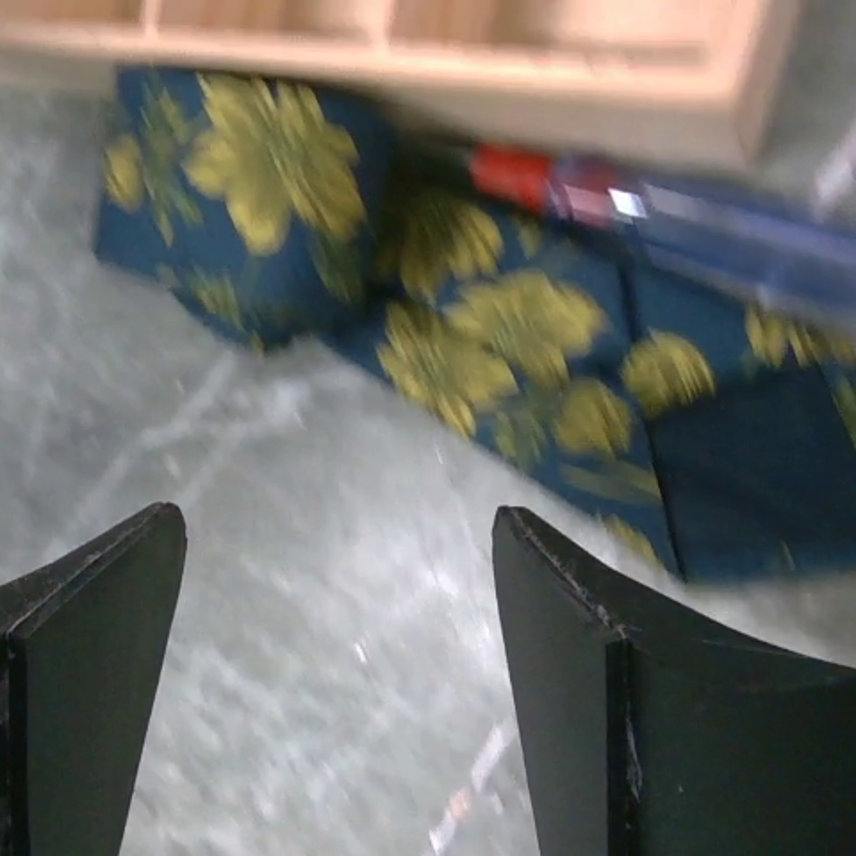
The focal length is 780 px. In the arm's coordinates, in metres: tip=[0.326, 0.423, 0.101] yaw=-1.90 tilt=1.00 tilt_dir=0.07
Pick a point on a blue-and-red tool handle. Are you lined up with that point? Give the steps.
Blue-and-red tool handle: pixel (703, 225)
Where the gripper would land if lowered vertically: (502, 494)
Offset right in the picture ≈ 0.055 m
Offset up in the picture ≈ 0.067 m
Picture right, in the arm's axes = (cos(yaw), sin(yaw)) = (cos(-1.90), sin(-1.90)) = (-0.323, -0.946)
Picture up, in the arm's axes = (-sin(yaw), cos(yaw)) = (0.946, -0.323)
Move = offset right · picture right + offset up · picture up = 0.055 · (-0.323, -0.946) + 0.067 · (0.946, -0.323) = (0.046, -0.074) m
Goal = tip + move = (0.326, 0.423) + (0.046, -0.074) = (0.372, 0.349) m
Distance to move = √(0.046² + (-0.074)²) = 0.087 m
Lined up (within 0.02 m)? 0.087 ≥ 0.02, so no
